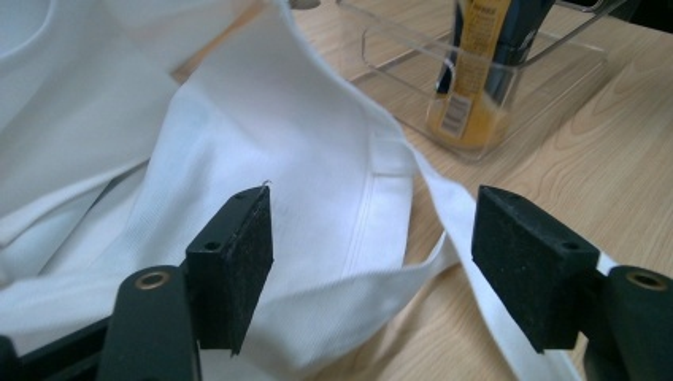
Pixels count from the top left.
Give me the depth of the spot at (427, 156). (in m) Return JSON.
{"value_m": 0.258}
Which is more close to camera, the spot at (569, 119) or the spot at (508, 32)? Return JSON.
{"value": "spot at (508, 32)"}
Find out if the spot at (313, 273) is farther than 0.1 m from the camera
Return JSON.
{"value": true}
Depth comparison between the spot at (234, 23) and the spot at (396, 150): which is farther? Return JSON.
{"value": "spot at (234, 23)"}
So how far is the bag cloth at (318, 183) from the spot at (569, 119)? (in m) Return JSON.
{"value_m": 0.230}
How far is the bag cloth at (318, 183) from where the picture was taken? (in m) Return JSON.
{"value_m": 0.209}
